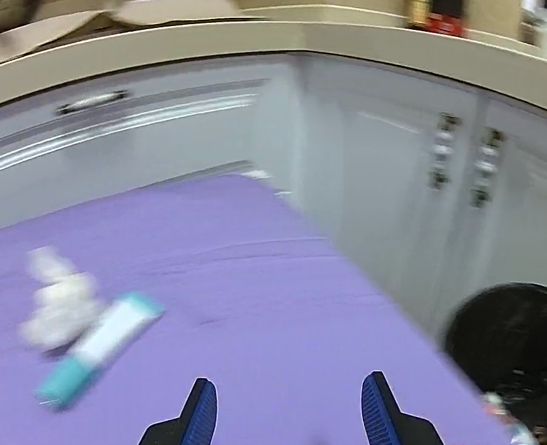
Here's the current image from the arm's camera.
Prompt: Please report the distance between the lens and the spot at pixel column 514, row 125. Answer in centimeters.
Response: 43.8 cm

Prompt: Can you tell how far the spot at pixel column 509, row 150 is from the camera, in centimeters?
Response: 45.5 cm

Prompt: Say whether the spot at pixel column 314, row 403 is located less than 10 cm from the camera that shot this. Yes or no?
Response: No

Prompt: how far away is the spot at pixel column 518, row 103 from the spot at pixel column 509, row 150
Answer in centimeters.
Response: 6.9 cm

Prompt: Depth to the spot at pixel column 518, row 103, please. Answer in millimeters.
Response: 420 mm

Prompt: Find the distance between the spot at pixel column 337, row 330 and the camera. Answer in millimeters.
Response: 224 mm

